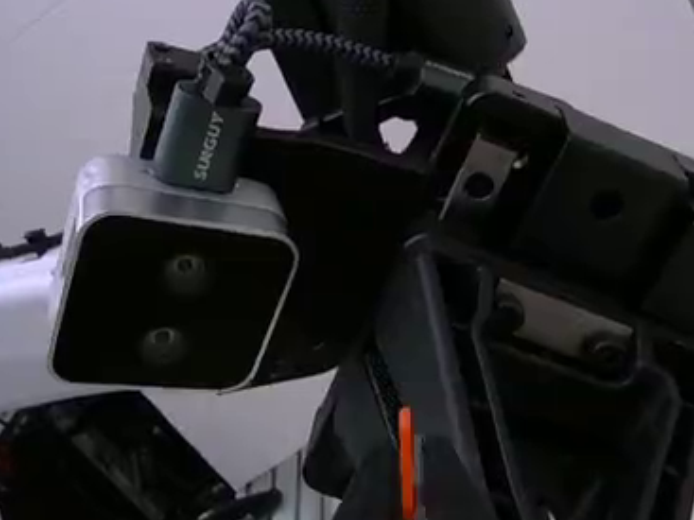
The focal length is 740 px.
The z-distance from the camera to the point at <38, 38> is 77 centimeters.
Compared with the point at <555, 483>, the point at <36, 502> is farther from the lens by 190 centimeters.
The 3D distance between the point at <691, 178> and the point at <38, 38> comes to 76 centimeters.
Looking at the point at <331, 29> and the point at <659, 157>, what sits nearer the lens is the point at <659, 157>.
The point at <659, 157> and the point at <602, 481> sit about 6 centimeters from each other.
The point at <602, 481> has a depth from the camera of 14 centimeters.
